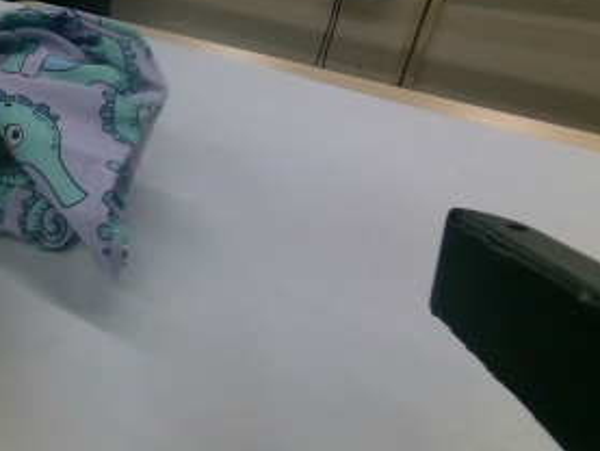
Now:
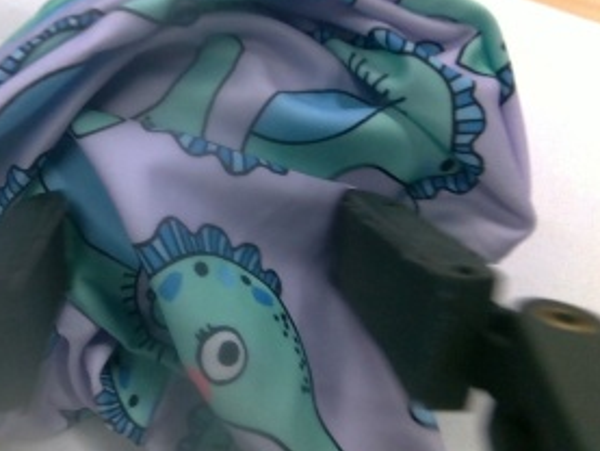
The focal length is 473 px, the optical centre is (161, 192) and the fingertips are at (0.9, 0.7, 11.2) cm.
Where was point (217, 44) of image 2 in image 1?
[27, 43]
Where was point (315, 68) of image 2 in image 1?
[70, 52]
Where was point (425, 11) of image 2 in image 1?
[111, 30]
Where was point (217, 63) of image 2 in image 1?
[26, 49]
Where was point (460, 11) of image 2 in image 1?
[126, 31]
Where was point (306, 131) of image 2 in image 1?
[62, 65]
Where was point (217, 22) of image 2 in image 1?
[26, 31]
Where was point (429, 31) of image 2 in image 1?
[114, 37]
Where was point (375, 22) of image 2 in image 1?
[89, 31]
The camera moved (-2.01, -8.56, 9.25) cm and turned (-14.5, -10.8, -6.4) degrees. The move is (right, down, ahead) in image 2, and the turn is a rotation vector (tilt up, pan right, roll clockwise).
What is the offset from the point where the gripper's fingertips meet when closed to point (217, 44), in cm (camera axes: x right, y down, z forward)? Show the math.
Match in image 1: (27, 43)
Lens distortion: small
With the camera's turn undone = (27, 43) rotated by (14.5, 10.8, 6.4) degrees = (135, -106)
Parallax in y = -106 - 44 = -150 px
Pixels from centre = -106 - 192 = -298 px
Depth = (focal length * move down - pixels from centre * move ahead) / parallax = (473 * (-8.56) - (-298) * 9.25) / (-150) = (-4048.88 - (-2756.5)) / (-150) = -1292.38 / (-150) = 8.6 cm
Right of the camera = (x - centre x) * depth / focal length = (217 - 161) * 8.6 / 473 = 1.0 cm
Down from the camera = (y - centre y) * depth / focal length = (44 - 192) * 8.6 / 473 = -2.7 cm
Offset = (right, down, depth) - fingertips = (1.0, -2.7, 8.6) - (0.9, 0.7, 11.2) = (0.1, -3.4, -2.6) cm
Would closing now pinch that exact spot? no
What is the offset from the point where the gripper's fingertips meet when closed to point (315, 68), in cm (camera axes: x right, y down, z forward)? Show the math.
Match in image 1: (70, 52)
Lens distortion: small
With the camera's turn undone = (70, 52) rotated by (14.5, 10.8, 6.4) degrees = (180, -94)
Parallax in y = -94 - 68 = -162 px
Pixels from centre = -94 - 192 = -286 px
Depth = (focal length * move down - pixels from centre * move ahead) / parallax = (473 * (-8.56) - (-286) * 9.25) / (-162) = (-4048.88 - (-2645.5)) / (-162) = -1403.38 / (-162) = 8.7 cm
Right of the camera = (x - centre x) * depth / focal length = (315 - 161) * 8.7 / 473 = 2.8 cm
Down from the camera = (y - centre y) * depth / focal length = (68 - 192) * 8.7 / 473 = -2.3 cm
Offset = (right, down, depth) - fingertips = (2.8, -2.3, 8.7) - (0.9, 0.7, 11.2) = (1.9, -3.0, -2.5) cm
Would closing now pinch that exact spot? no
